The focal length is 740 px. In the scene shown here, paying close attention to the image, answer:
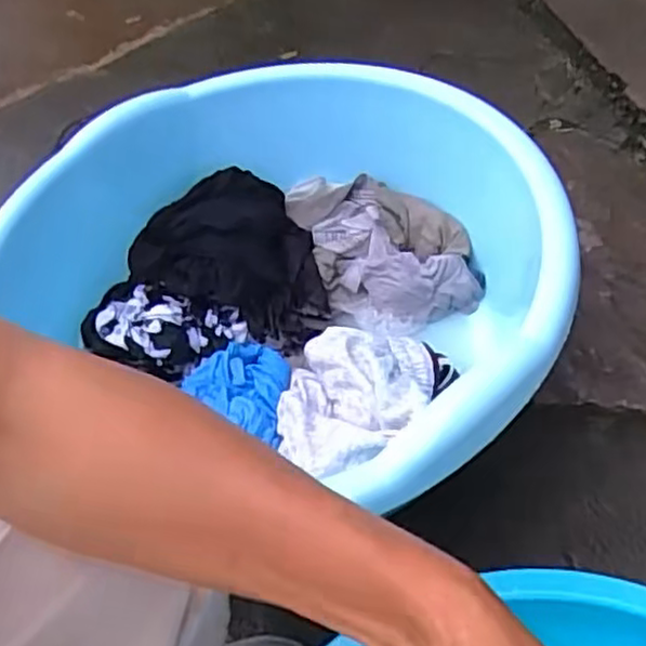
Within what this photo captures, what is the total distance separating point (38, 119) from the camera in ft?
4.16

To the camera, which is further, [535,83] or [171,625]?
[535,83]

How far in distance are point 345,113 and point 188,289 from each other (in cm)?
27.6

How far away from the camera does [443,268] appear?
82.7 cm

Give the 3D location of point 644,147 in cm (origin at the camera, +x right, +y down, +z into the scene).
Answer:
(48.1, -26.2, 105.1)

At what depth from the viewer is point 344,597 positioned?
287 millimetres

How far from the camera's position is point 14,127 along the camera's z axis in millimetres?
1280

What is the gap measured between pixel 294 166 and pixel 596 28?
28.06 inches

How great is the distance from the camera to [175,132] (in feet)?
2.88

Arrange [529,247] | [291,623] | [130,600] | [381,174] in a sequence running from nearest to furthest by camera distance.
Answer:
[130,600] < [291,623] < [529,247] < [381,174]

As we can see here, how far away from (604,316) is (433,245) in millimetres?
221

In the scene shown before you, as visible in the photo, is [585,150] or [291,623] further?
[585,150]

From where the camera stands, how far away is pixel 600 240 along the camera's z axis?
0.94 m

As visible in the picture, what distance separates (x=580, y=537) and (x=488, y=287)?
290 mm

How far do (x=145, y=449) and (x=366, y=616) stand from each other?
106mm

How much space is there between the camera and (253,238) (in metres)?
0.86

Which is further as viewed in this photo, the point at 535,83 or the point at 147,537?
the point at 535,83

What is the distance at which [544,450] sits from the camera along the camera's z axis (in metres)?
0.76

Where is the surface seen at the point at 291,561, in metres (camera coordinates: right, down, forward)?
(-0.011, 0.089, 0.291)

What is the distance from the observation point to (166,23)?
4.601ft

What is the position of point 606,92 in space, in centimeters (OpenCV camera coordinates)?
(45.1, -36.7, 111.4)

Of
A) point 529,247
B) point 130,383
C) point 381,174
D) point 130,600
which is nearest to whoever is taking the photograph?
point 130,383

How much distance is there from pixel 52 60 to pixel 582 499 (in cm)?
126.7
